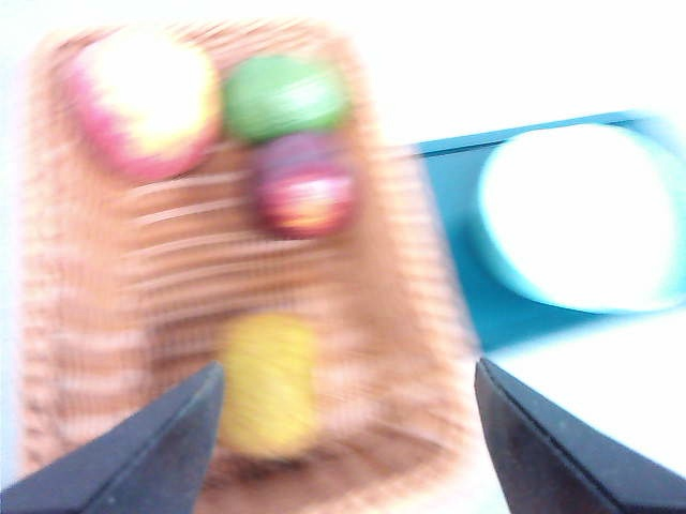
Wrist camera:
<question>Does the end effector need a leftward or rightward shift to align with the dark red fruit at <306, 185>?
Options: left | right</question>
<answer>left</answer>
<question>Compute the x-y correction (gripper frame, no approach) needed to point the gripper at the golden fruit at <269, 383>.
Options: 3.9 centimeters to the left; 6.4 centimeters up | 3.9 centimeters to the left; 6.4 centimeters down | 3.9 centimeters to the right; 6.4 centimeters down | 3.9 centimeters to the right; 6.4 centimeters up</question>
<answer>3.9 centimeters to the left; 6.4 centimeters down</answer>
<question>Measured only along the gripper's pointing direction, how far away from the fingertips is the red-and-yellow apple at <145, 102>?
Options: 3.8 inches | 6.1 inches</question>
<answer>6.1 inches</answer>
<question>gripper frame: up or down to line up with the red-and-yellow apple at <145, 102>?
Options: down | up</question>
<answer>up</answer>
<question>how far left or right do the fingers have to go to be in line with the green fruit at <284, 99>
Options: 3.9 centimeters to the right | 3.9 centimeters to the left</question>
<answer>3.9 centimeters to the left</answer>
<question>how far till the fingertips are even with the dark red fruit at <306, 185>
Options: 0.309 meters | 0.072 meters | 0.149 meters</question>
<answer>0.149 meters</answer>
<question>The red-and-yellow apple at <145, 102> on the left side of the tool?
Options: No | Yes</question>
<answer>Yes</answer>
